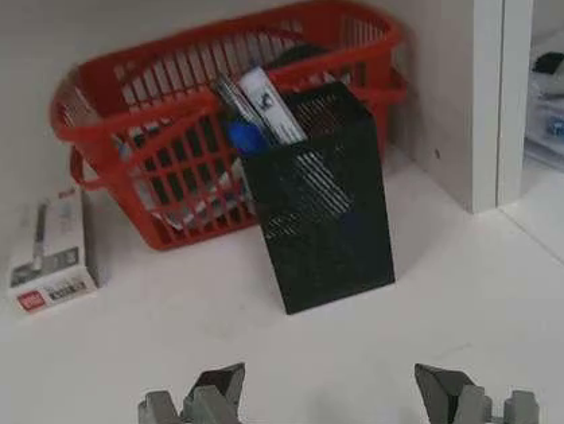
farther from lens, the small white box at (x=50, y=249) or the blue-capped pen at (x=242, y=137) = small white box
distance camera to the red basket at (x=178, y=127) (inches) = 13.4
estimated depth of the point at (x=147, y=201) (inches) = 14.9
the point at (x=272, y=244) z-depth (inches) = 11.6
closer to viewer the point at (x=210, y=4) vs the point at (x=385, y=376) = point at (x=385, y=376)
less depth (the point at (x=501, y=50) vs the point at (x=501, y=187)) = point at (x=501, y=50)
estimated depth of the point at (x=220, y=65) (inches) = 20.0
